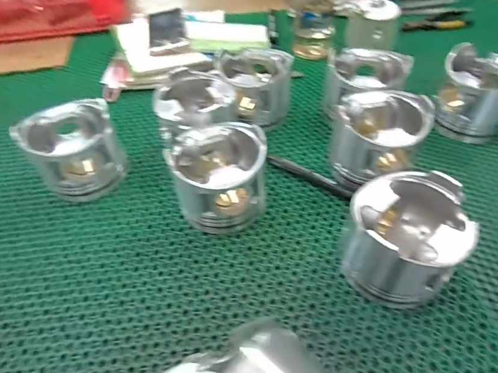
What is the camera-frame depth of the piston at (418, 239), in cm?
37.5
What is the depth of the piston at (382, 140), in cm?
47.1
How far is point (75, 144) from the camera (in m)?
0.438
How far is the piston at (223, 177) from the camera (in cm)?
44.6
